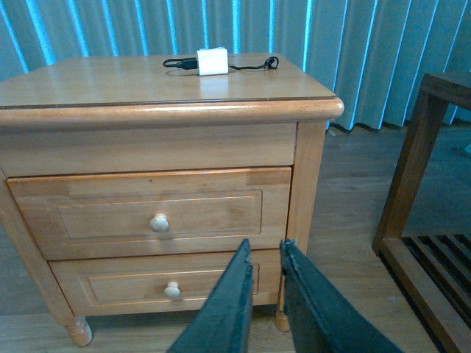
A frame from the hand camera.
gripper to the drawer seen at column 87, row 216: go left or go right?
left
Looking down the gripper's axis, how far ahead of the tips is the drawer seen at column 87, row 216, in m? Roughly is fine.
0.25 metres
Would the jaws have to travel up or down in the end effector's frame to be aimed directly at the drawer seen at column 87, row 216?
down
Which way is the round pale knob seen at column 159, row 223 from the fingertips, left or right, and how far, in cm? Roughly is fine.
left 11 centimetres
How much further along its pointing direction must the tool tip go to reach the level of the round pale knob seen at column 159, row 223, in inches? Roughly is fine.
9 inches
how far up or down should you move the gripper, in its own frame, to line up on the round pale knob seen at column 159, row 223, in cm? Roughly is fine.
down 18 centimetres
